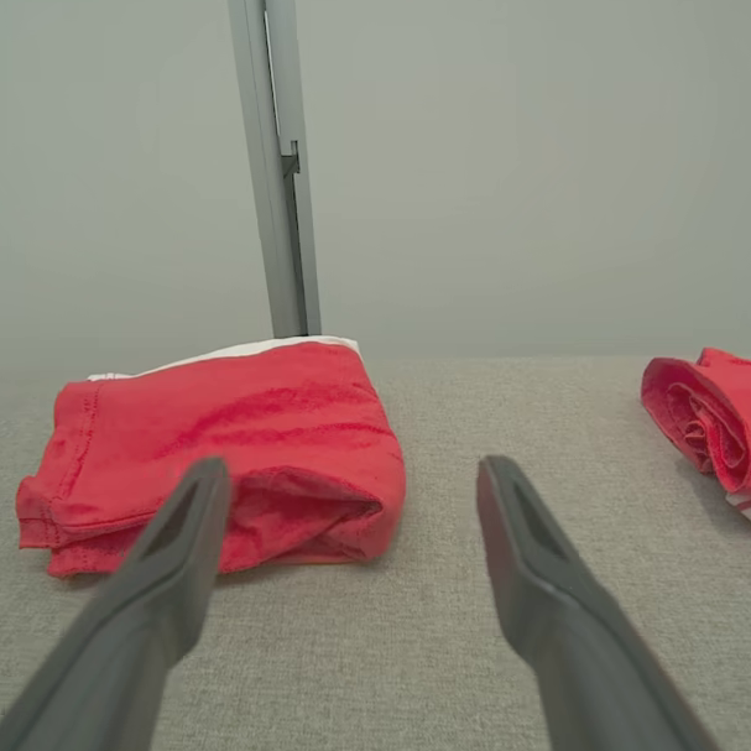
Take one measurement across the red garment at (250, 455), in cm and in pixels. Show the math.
True span ≈ 16.8 cm
Opposite edges: (35, 474), (398, 443)
Apparent span = √((398 - 35)² + (474 - 443)²) = 364 px
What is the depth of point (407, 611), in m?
0.233
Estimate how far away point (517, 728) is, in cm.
19.3
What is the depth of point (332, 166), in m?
0.712
